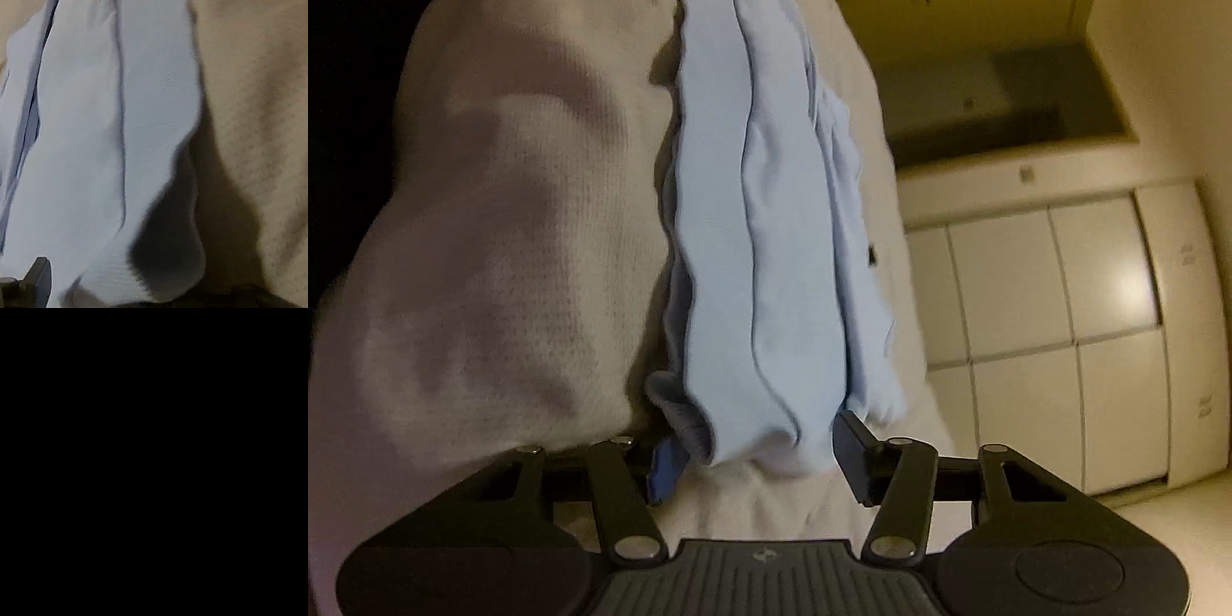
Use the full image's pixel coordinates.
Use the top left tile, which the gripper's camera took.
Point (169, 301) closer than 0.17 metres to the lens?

Yep.

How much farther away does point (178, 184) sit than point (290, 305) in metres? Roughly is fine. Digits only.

0.02

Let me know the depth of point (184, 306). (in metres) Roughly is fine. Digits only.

0.09

